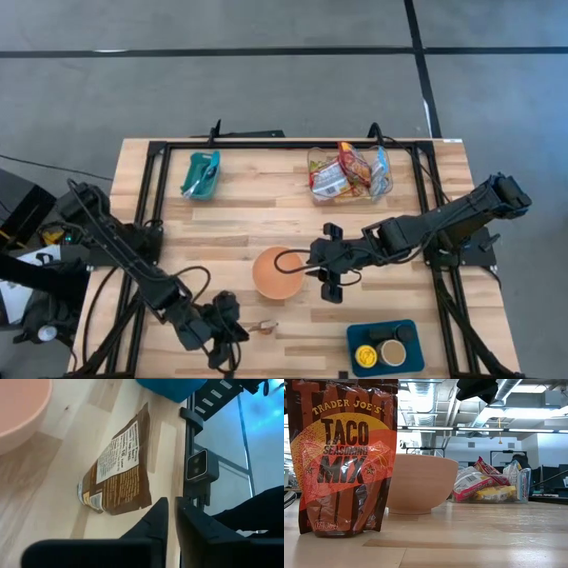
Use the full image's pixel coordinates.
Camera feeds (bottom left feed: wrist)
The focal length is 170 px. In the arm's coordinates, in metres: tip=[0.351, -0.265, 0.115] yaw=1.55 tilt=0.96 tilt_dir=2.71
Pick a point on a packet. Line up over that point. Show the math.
Packet: at (117, 469)
Spot straight below the gripper: (116, 533)
Error right in the image: about -0.029 m
Error up in the image: about 0.037 m
Image right, in the arm's axes = (cos(yaw), sin(yaw)) = (cos(1.55), sin(1.55)) = (0.021, 1.000)
Image up, in the arm's axes = (-sin(yaw), cos(yaw)) = (-1.000, 0.021)
Move = error right * image right + error up * image up = -0.029 * (0.021, 1.000) + 0.037 * (-1.000, 0.021) = (-0.038, -0.028) m
New position = tip + move = (0.351, -0.265) + (-0.038, -0.028) = (0.313, -0.293) m
Distance to move = sqrt((-0.038)^2 + (-0.028)^2) = 0.047 m
Lined up already (within 0.02 m)? 0.047 >= 0.02, so no
